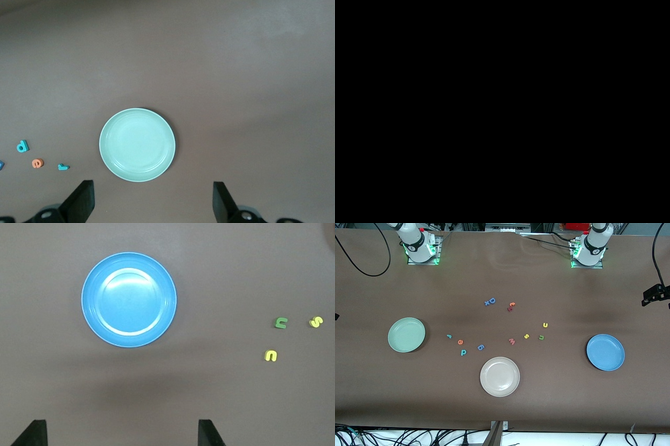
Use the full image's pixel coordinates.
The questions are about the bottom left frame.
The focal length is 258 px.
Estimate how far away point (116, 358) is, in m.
0.571
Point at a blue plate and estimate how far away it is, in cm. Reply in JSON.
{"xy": [129, 299], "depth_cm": 54.8}
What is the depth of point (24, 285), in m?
0.548
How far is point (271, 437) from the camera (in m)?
0.600
